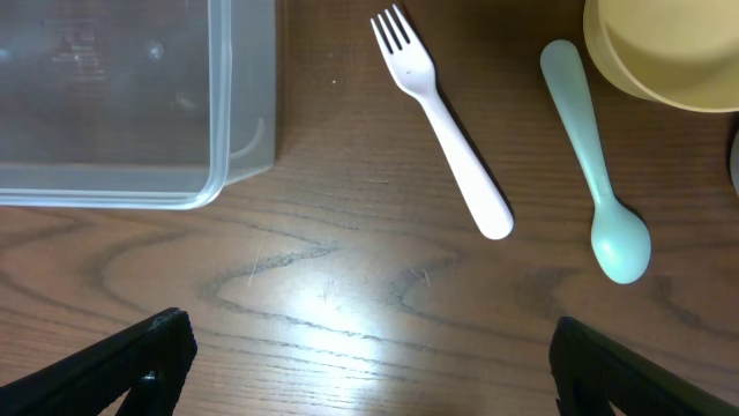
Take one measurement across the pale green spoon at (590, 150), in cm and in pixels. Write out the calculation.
Real size ≈ 15.9 cm
Endpoints: (554, 40), (634, 280)
Size in the image = √((634 - 554)² + (280 - 40)²) = 253 px
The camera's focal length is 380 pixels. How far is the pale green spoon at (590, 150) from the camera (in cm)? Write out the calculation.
Depth = focal length × real size / size in the image = 380 × 15.9 / 253 = 23.9 cm
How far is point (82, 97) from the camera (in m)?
0.268
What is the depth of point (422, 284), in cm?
26.2
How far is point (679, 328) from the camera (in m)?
0.245
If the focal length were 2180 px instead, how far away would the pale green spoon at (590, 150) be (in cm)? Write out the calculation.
Depth = focal length × real size / size in the image = 2180 × 15.9 / 253 = 137.0 cm
